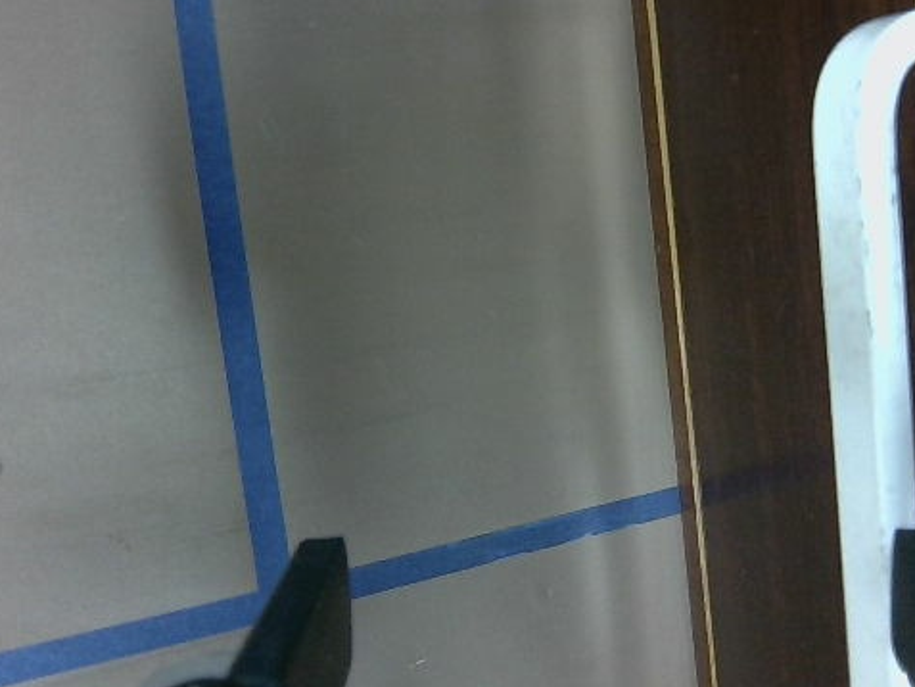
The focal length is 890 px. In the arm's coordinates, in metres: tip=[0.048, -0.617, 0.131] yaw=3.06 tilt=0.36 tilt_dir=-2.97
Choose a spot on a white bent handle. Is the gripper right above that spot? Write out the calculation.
White bent handle: pixel (866, 71)
Going straight down, the gripper lands at: (446, 406)
Offset right in the image ~ 0.032 m
Offset up in the image ~ 0.083 m
Image right, in the arm's axes = (cos(yaw), sin(yaw)) = (cos(3.06), sin(3.06)) = (-0.997, 0.082)
Image up, in the arm's axes = (-sin(yaw), cos(yaw)) = (-0.082, -0.997)
Move = offset right * image right + offset up * image up = 0.032 * (-0.997, 0.082) + 0.083 * (-0.082, -0.997) = (-0.039, -0.080) m
Goal = tip + move = (0.048, -0.617) + (-0.039, -0.080) = (0.009, -0.697) m
Length of the move = sqrt((-0.039)**2 + (-0.080)**2) = 0.089 m
Lined up (within 0.02 m)? 0.089 >= 0.02, so no
